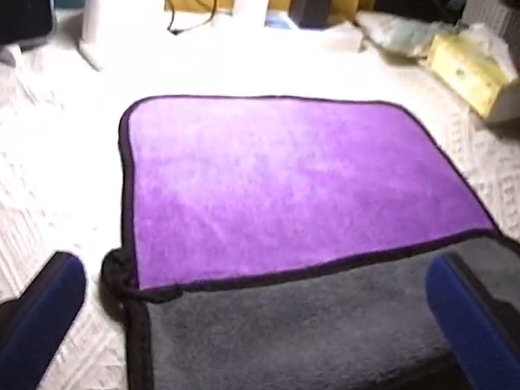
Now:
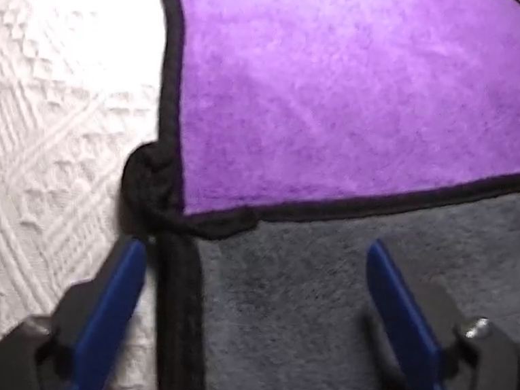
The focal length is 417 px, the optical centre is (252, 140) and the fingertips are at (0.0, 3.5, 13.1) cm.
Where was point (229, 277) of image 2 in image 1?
[166, 323]
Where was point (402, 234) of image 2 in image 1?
[276, 296]
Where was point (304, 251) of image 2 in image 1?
[211, 308]
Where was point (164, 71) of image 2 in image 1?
[123, 200]
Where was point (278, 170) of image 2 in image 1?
[197, 262]
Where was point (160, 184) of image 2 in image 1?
[124, 272]
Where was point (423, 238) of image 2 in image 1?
[291, 298]
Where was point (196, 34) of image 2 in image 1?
[142, 173]
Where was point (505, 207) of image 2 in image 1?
[357, 275]
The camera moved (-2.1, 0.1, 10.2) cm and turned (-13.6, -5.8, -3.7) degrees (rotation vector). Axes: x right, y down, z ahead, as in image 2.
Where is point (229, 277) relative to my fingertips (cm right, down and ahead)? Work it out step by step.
Match in image 1: (166, 323)
Lens distortion: too large to triangulate
Depth ≈ 12.7 cm
Right of the camera ≈ -0.7 cm
Down from the camera ≈ 4.4 cm
From the fingertips = (right, down, depth) - fingertips = (-0.7, 4.4, 12.7) - (0.0, 3.5, 13.1) = (-0.7, 0.9, -0.4) cm
Between the fingers? yes
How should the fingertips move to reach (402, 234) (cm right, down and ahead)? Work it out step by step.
Match in image 1: (276, 296)
Lens distortion: too large to triangulate
Depth ≈ 14.7 cm
Right of the camera ≈ 5.6 cm
Down from the camera ≈ 3.5 cm
From the fingertips = (right, down, depth) - fingertips = (5.6, 3.5, 14.7) - (0.0, 3.5, 13.1) = (5.6, 0.0, 1.6) cm
Between the fingers? no
